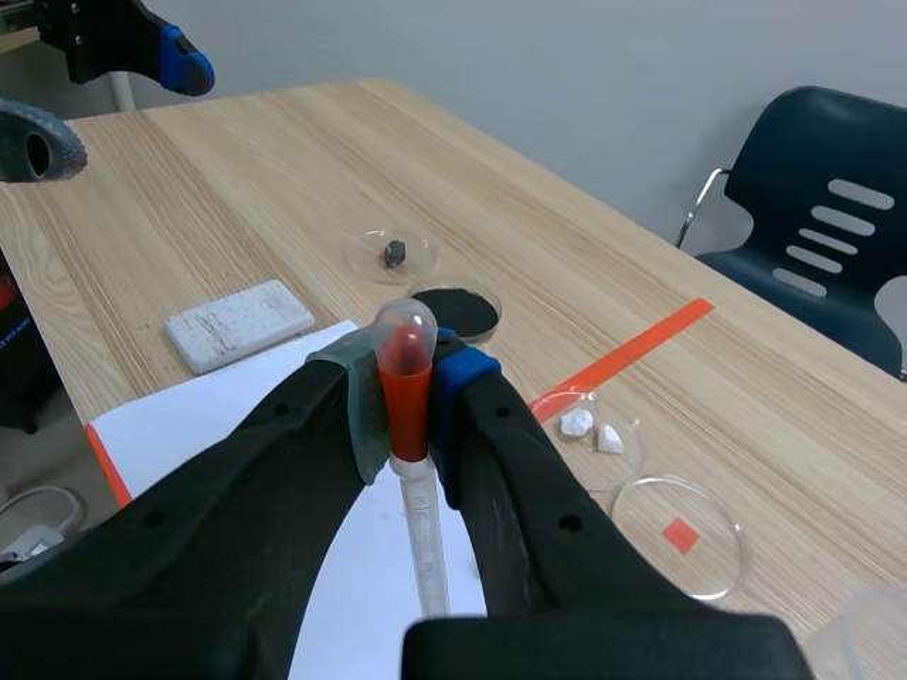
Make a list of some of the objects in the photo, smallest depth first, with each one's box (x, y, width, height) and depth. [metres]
white paper sheet: [92, 322, 393, 358]; 0.321 m
orange tape strip: [84, 424, 48, 83]; 0.347 m
clear petri dish: [612, 476, 138, 125]; 0.379 m
white stone chunk: [597, 424, 27, 31]; 0.418 m
clear petri dish: [531, 385, 112, 107]; 0.421 m
white stone chunk: [560, 408, 34, 30]; 0.423 m
white rectangular block: [164, 280, 151, 94]; 0.439 m
black powder: [412, 288, 87, 51]; 0.520 m
clear petri dish: [407, 276, 95, 70]; 0.525 m
orange tape strip: [530, 299, 184, 123]; 0.543 m
clear petri dish: [346, 230, 92, 55]; 0.572 m
dark blue chair: [676, 86, 231, 294]; 1.019 m

